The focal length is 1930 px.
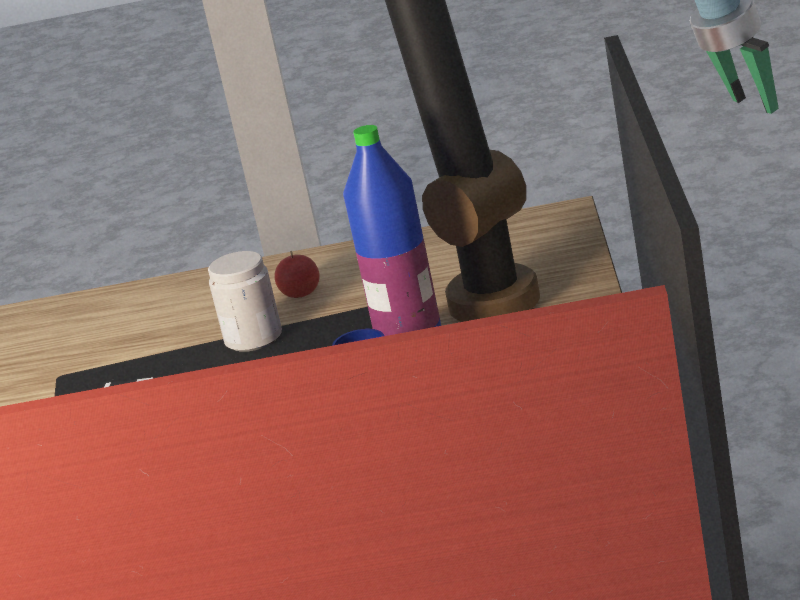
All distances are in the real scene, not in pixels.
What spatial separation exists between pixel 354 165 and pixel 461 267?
0.802 ft

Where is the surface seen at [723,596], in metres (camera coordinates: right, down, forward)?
(0.414, 0.379, 2.476)

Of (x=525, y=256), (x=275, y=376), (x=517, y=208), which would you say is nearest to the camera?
(x=275, y=376)

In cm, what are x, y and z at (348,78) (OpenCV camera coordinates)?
(-15.3, -65.7, 573.7)

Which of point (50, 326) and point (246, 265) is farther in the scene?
point (50, 326)

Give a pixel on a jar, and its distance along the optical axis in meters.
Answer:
[244, 301], 2.572 meters

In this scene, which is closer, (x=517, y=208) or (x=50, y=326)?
(x=517, y=208)

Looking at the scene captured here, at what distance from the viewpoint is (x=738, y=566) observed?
2.33 m

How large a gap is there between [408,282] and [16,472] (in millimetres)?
619

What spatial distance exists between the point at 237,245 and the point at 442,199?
2298 millimetres

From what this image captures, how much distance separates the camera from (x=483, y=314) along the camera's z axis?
253.5 centimetres

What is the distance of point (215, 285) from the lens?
2.58 metres

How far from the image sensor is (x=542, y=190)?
469.3 cm

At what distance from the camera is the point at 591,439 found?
2.02 m

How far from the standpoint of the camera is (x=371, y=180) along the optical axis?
2385 mm

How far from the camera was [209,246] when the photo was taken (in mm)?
4775

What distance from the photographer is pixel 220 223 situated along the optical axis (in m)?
4.90

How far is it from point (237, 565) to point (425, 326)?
1.676 ft
